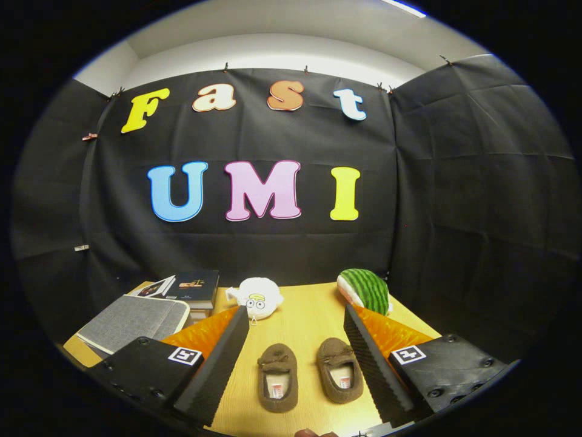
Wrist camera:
**please estimate depth for the black cloth wall located at 247,243
Reply in plain English.**
91.1 cm from the camera.

**From where the camera sits, does the surface at 438,233 lie nearer than the wooden table located at 304,325?**
Nope

**distance from camera to the surface at 421,97? Reply in plain English.**
Depth: 70.0 cm.

**In this picture, how far from the camera is the surface at 177,115? Reply in plain English.**
That's 77.0 cm.

**Tell me the distance between the camera and the surface at 332,269. Reply in plain English.**
Maybe 99.4 cm.

